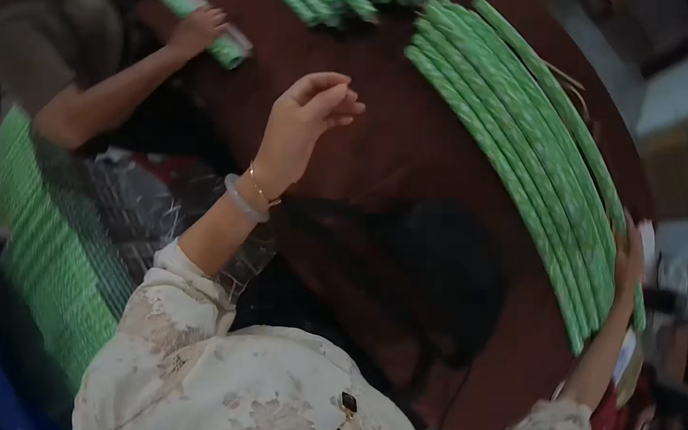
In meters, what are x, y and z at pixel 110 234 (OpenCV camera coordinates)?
(-0.803, 0.047, 0.777)

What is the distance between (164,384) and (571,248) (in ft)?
2.052

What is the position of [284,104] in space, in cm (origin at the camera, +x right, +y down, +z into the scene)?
(-5.6, -11.1, 27.2)

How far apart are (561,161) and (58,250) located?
128.2 cm

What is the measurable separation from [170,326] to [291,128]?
202 millimetres

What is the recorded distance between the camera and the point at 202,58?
1.521 ft

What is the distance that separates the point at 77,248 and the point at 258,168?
77.3 cm

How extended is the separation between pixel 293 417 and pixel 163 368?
101 mm

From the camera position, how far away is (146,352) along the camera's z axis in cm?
15.0

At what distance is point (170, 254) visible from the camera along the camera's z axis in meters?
0.296

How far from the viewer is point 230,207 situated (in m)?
0.286

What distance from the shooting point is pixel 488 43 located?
425 mm

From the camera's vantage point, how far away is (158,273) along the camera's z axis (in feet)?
0.903

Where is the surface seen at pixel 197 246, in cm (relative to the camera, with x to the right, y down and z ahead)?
(-16.2, 3.3, 29.7)

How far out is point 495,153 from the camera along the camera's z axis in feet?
1.494

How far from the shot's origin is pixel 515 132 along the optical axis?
43.7 cm

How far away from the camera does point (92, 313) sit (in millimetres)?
548

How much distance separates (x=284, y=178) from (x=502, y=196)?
0.370 m
